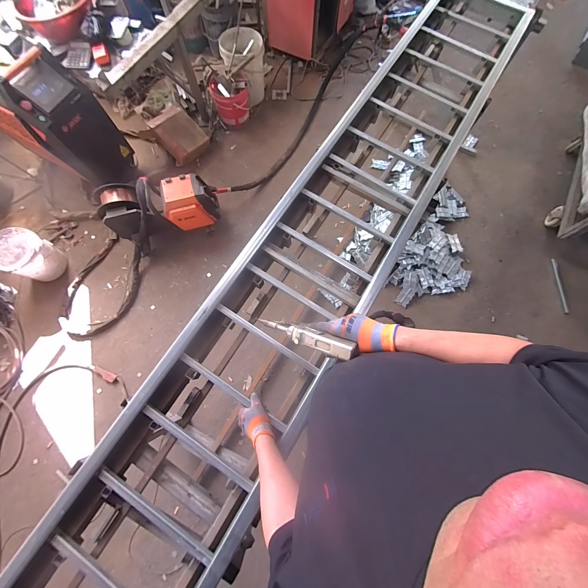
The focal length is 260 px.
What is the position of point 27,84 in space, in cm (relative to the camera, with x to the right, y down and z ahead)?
(-142.4, -112.0, 137.5)

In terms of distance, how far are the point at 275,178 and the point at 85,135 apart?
4.136ft

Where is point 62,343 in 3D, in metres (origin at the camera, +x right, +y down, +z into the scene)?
(-1.522, 0.328, 1.691)

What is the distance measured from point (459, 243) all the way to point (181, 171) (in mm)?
2148

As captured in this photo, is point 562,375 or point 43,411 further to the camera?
point 43,411

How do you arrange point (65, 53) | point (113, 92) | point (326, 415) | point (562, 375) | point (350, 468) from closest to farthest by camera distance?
point (562, 375) < point (350, 468) < point (326, 415) < point (113, 92) < point (65, 53)

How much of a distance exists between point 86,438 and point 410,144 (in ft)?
10.49

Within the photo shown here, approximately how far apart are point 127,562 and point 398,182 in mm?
2921

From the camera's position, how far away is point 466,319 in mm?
1767

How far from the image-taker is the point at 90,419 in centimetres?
163.9

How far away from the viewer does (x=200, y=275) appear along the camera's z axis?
1808mm

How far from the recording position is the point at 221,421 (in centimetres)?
155.7

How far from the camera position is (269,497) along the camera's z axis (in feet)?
1.69

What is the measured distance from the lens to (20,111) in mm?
1436

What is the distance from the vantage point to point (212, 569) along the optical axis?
2.074ft

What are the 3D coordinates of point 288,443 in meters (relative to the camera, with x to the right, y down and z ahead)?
(-0.014, 0.411, 0.708)

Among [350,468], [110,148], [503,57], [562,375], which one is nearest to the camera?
[562,375]

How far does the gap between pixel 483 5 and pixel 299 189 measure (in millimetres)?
1502

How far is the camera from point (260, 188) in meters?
2.01

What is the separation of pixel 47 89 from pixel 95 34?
407 mm

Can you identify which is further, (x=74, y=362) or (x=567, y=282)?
(x=567, y=282)

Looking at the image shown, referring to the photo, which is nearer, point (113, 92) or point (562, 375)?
point (562, 375)

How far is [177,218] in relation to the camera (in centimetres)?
159.0
